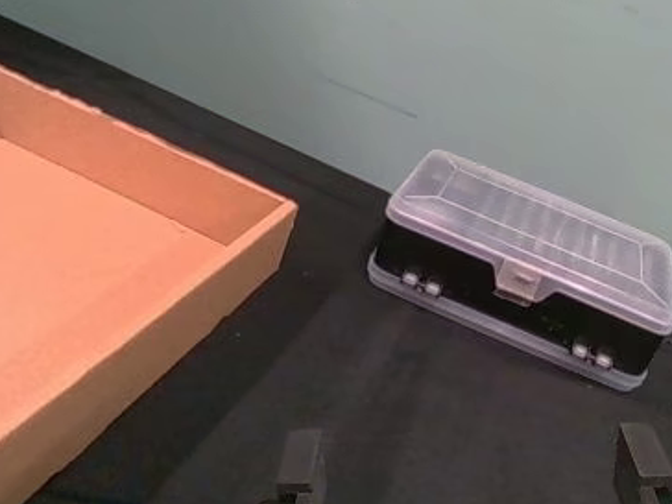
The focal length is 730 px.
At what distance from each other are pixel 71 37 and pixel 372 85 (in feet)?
1.280

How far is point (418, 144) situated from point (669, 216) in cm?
25.9

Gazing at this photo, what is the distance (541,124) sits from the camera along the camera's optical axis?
68.1 centimetres

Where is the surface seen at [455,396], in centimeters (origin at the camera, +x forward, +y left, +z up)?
(33.5, -5.5, -6.6)

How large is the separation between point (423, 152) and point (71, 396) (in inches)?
22.19

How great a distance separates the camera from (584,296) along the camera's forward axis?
349mm

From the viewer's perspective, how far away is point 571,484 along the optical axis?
308 millimetres

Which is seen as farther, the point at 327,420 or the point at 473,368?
the point at 473,368

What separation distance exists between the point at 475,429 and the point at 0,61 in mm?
379

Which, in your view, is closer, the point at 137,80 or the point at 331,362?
the point at 331,362

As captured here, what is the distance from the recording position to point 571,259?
36.6 centimetres

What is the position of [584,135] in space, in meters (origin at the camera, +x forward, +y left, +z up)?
(0.667, -0.237, 0.111)

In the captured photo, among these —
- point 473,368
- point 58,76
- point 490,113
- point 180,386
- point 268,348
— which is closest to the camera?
point 180,386

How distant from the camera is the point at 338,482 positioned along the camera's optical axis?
0.919 ft

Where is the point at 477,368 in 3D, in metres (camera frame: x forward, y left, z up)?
(0.354, -0.069, -0.056)

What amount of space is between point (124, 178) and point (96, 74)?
0.495 ft

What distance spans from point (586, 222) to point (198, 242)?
0.699 feet

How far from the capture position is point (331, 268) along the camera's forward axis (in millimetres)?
391

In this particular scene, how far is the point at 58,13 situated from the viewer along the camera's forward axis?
0.879 metres

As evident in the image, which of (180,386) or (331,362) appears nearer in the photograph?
(180,386)

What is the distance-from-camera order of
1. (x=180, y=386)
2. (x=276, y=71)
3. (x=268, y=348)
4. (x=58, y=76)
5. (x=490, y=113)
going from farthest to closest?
(x=276, y=71) > (x=490, y=113) > (x=58, y=76) > (x=268, y=348) > (x=180, y=386)

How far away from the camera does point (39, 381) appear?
281mm

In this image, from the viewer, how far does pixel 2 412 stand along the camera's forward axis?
0.266 m
